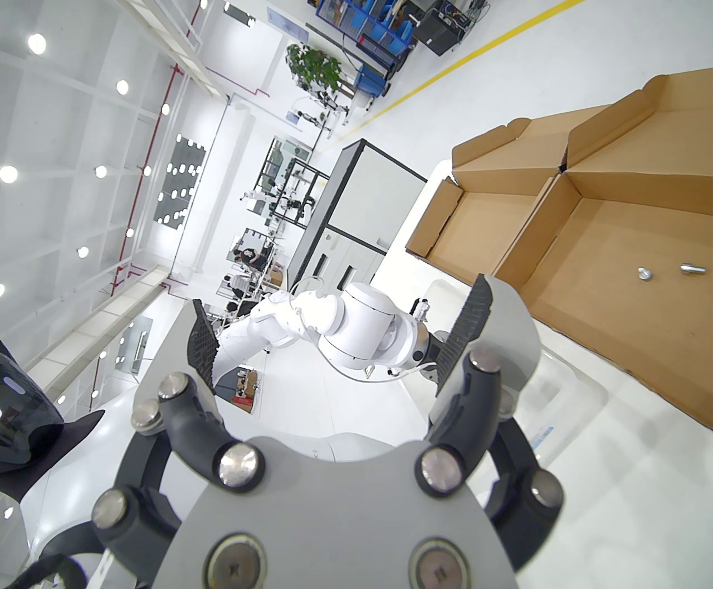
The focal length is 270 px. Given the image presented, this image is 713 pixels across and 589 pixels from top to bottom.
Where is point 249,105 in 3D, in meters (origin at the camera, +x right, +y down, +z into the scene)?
(-1.850, -3.665, 5.302)

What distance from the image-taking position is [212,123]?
5.309 m

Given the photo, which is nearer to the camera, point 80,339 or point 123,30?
point 123,30

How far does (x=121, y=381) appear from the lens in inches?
210.30

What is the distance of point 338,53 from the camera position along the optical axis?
4.908m

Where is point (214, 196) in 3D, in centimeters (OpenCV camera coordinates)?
(-265.6, -187.6, 560.0)

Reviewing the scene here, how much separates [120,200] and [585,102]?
6170mm

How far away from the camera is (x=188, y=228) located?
5.681 metres

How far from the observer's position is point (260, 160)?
5.567 m

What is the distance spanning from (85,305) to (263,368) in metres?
3.383

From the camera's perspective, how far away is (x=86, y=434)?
1.225ft

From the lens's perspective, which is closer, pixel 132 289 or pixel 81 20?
pixel 81 20

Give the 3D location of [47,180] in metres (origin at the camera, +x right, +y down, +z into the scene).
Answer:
(-3.598, -1.308, 3.086)

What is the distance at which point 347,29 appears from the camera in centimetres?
455.1

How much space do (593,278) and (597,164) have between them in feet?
0.531

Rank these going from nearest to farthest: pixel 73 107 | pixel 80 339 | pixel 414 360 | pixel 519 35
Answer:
pixel 414 360
pixel 519 35
pixel 73 107
pixel 80 339

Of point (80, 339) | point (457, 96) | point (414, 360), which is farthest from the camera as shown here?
point (80, 339)

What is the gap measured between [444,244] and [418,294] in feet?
0.494

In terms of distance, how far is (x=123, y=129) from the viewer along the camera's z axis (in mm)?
3985

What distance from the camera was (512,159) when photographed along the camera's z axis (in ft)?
1.700

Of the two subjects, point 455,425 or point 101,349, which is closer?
point 455,425

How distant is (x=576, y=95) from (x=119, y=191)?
6023 millimetres

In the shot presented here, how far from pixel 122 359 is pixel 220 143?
4871 mm
